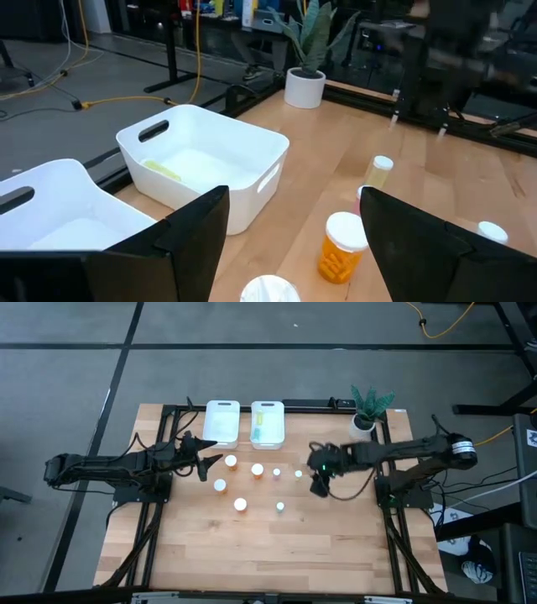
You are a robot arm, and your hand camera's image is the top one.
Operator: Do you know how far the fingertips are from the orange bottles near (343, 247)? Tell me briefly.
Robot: Around 165 millimetres to the orange bottles near (343, 247).
